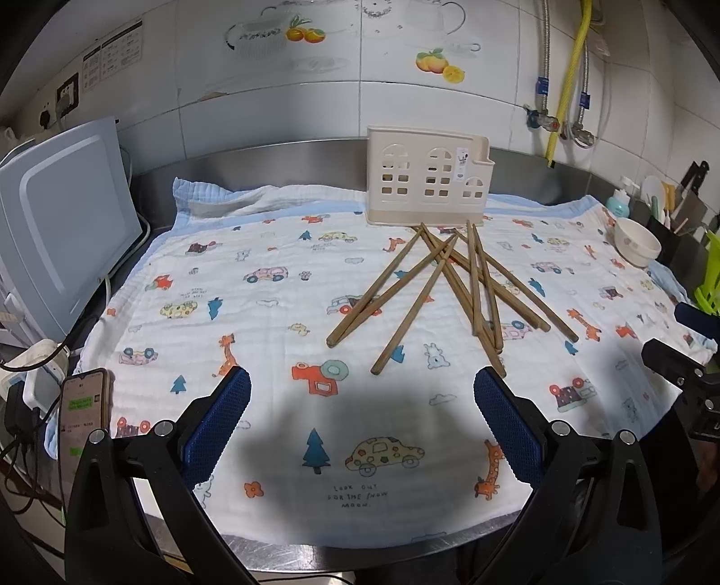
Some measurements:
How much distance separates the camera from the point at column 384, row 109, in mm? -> 417 mm
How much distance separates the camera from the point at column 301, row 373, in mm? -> 209 mm
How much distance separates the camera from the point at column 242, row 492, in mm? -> 131 mm
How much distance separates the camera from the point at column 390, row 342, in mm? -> 233 mm
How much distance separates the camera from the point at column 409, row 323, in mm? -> 252 mm
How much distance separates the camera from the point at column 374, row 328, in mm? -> 249 mm
